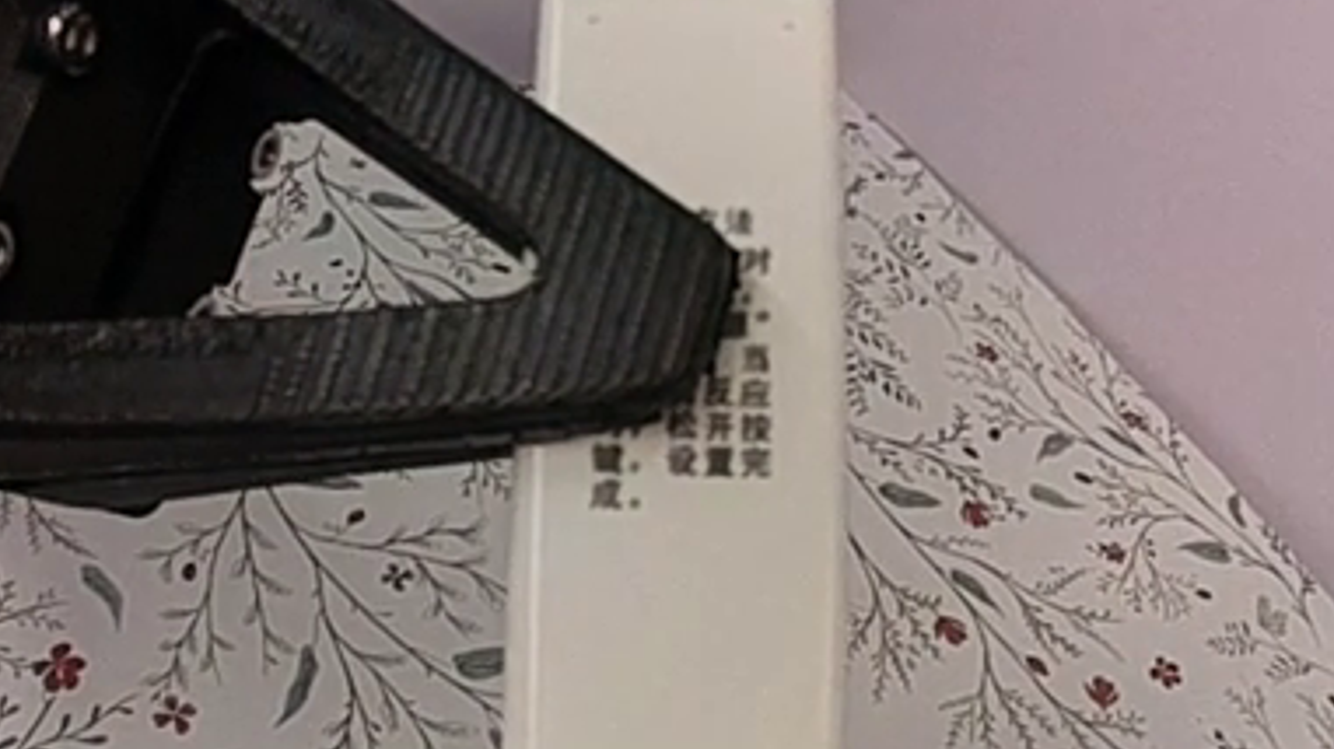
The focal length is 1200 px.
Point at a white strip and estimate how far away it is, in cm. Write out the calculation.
Location: (670, 698)
Edges: (516, 555), (838, 561)
Size in pixels = √((838 - 516)² + (561 - 555)²) = 322 px
True size ≈ 2.6 cm
Distance from the camera = focal length × true size / size in pixels = 1200 × 2.6 / 322 = 9.7 cm
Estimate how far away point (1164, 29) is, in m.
0.61
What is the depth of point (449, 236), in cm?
61.0
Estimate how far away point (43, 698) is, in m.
0.36
